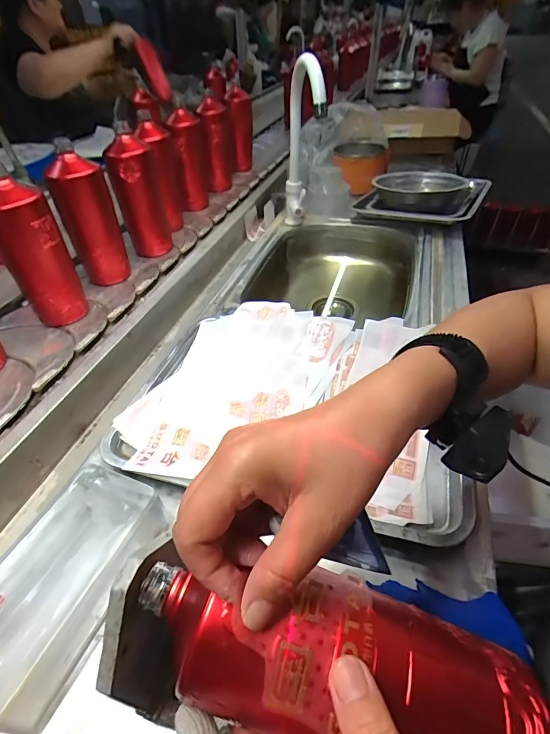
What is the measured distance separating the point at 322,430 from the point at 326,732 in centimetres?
13.2

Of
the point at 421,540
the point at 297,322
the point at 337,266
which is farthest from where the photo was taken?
the point at 337,266

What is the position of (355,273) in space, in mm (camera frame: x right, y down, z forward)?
(171, -200, 823)

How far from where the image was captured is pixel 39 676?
264 millimetres

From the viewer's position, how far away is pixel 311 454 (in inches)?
7.18

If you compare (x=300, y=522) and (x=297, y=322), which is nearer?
(x=300, y=522)

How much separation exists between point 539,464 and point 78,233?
135.8 centimetres

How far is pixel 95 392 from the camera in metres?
0.516

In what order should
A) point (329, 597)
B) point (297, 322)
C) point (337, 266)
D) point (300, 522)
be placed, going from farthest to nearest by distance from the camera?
point (337, 266) → point (297, 322) → point (329, 597) → point (300, 522)

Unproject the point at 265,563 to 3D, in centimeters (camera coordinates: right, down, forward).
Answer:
(-0.5, 9.2, 18.0)

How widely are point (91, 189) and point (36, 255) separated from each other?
143mm

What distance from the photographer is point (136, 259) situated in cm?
75.0

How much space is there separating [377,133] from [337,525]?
121.4 cm

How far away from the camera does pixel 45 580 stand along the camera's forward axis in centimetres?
30.0

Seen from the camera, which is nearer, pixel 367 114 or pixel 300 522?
pixel 300 522

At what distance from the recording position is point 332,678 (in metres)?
0.175

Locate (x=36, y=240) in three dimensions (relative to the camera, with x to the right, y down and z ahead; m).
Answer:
(-0.312, -0.165, 0.505)

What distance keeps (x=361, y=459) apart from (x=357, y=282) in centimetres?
67.9

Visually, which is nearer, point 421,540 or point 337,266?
point 421,540

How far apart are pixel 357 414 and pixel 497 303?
211mm

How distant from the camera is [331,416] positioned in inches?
7.85

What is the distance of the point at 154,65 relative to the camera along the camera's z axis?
53.08 inches

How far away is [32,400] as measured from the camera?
478 millimetres
